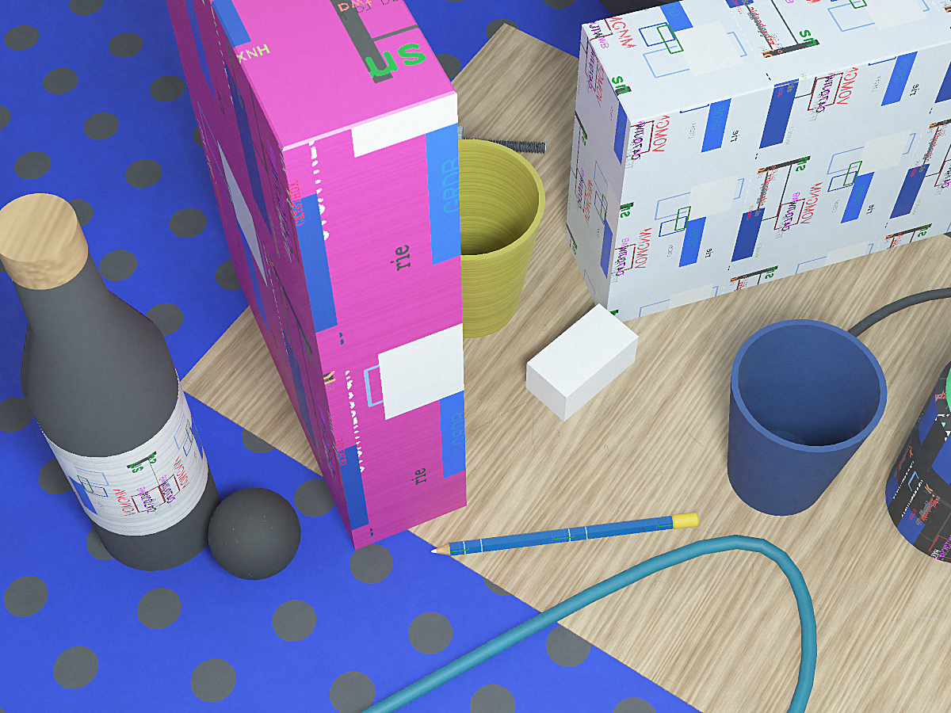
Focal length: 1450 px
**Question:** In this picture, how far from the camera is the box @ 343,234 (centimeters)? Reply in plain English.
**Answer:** About 49.0 centimeters.

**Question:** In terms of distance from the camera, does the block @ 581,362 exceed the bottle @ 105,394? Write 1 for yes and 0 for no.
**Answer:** 1

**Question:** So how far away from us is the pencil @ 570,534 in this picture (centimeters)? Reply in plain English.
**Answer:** Estimated at 69.0 centimeters.

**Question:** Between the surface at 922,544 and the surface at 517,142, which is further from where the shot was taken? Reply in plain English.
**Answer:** The surface at 517,142.

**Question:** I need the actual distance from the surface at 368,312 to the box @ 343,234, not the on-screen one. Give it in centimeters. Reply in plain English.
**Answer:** They're about 5.1 centimeters apart.

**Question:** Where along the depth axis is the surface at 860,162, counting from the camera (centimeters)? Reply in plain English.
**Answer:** That's 70.4 centimeters.

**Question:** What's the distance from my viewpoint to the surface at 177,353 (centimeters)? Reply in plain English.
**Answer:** I'd estimate 75.4 centimeters.

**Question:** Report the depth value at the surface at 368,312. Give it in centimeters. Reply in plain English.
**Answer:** It's about 53.4 centimeters away.

